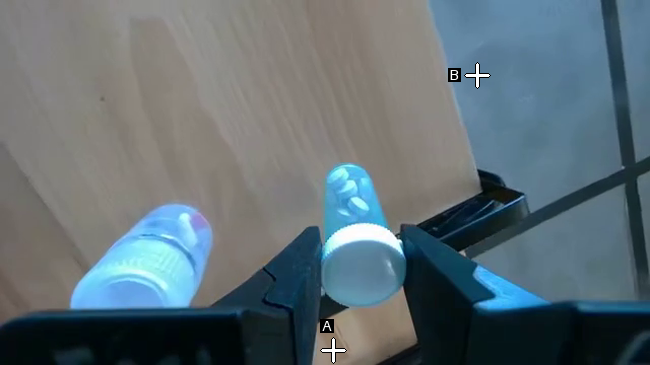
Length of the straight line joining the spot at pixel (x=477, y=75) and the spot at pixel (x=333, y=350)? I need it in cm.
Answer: 120.7 centimeters.
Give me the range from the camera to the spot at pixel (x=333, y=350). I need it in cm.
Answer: 36.7 centimeters.
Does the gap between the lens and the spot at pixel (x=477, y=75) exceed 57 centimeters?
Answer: Yes.
